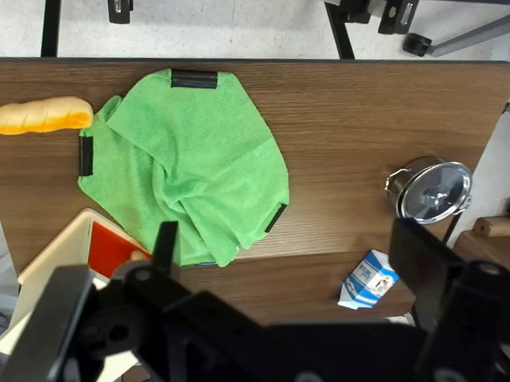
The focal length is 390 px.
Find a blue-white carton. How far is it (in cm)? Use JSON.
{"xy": [371, 280], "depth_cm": 60.5}
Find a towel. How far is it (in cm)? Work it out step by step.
Location: (189, 168)
Edge pixels: (116, 220), (259, 114)
Apparent span = sqrt((259 - 116)**2 + (220 - 114)**2) = 178 px
Physical span ~ 22.3 cm
Distance = focal length * physical span / apparent span = 390 * 22.3 / 178 = 48.9 cm
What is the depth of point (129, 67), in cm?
40.0
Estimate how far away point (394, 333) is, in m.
0.09
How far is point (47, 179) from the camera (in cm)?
45.6
